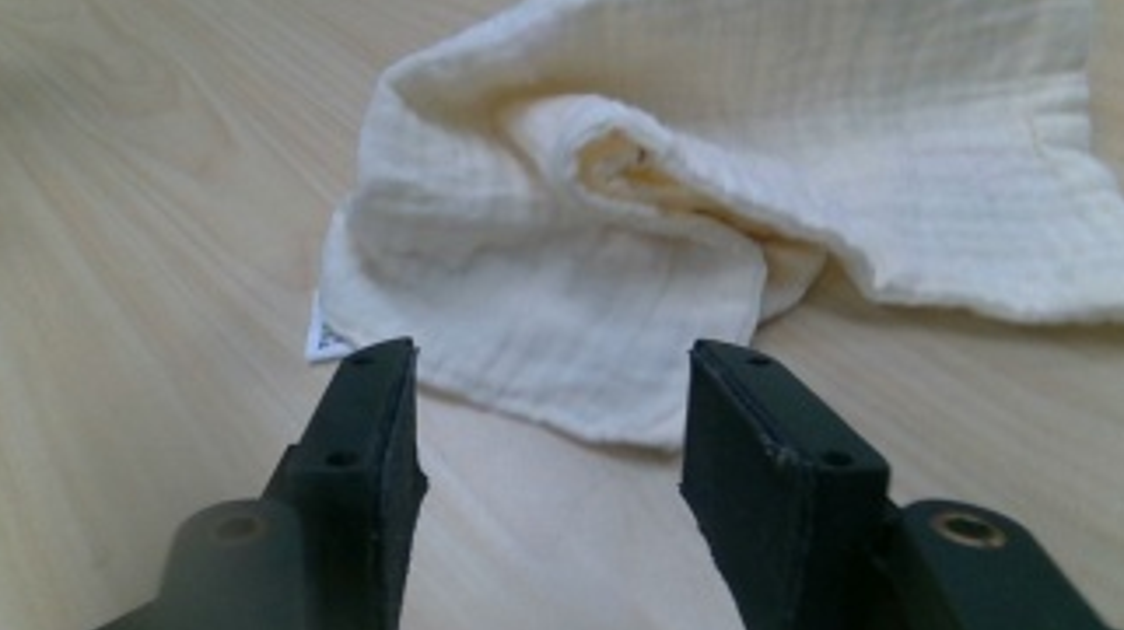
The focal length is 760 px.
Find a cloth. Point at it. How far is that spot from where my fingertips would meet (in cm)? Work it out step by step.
Where the fingertips would meet: at (545, 397), depth ≈ 11.2 cm
Cloth: at (740, 197), depth ≈ 19.1 cm
Ahead = object depth − fingertip depth = 19.1 − 11.2 = 7.9 cm
Right of the fingertips ≈ 5.5 cm
Down from the fingertips ≈ -4.6 cm
Distance = √(ahead² + right² + down²) = √(7.9² + 5.5² + (-4.6)²) = 10.7 cm
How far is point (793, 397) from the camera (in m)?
0.087
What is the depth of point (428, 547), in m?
0.178
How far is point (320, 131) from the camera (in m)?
0.285
